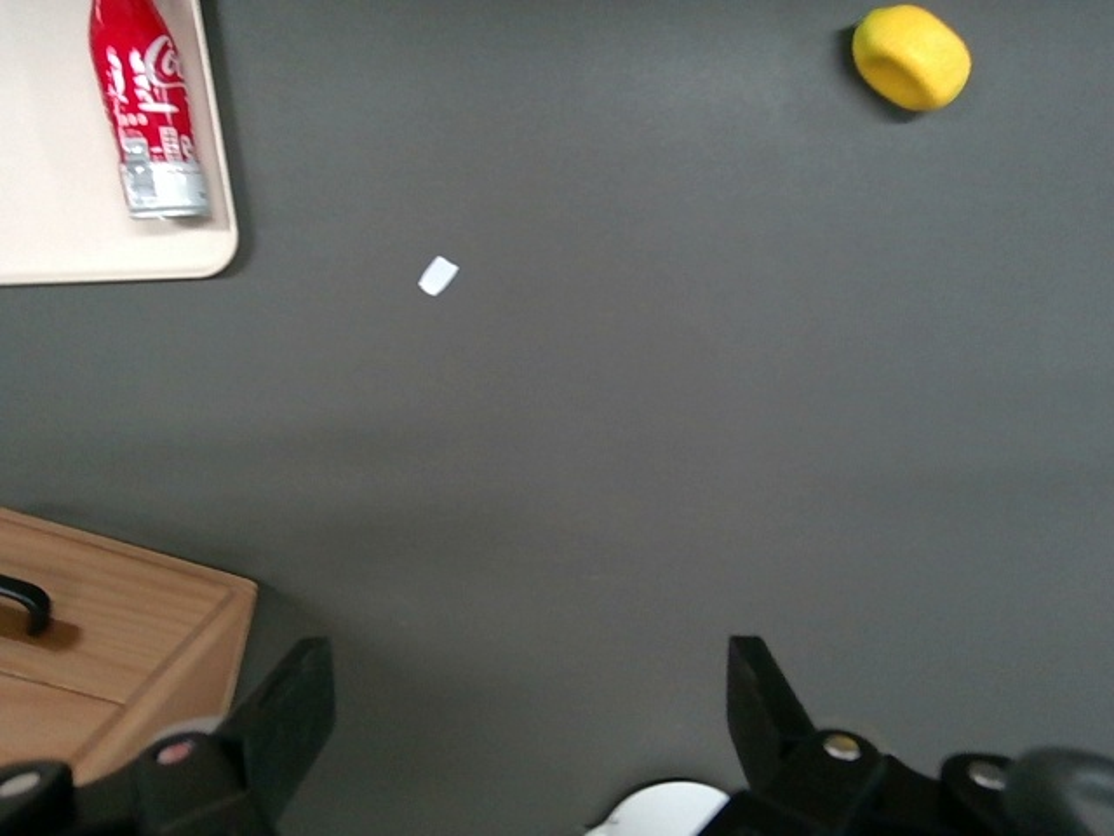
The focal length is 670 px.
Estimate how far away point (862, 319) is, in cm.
53.9
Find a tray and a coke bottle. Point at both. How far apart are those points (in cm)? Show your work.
Tray: at (67, 230), depth ≈ 50.6 cm
Coke bottle: at (136, 65), depth ≈ 44.1 cm
Difference across the image ≈ 13.2 cm
Depth difference = 50.6 − 44.1 = 6.5 cm
Straight-line distance = √(difference across the image² + depth difference²) = √(13.2² + 6.5²) = 14.7 cm
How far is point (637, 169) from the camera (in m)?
0.504
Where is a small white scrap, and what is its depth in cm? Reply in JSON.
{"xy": [439, 274], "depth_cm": 52.2}
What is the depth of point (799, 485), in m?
0.578
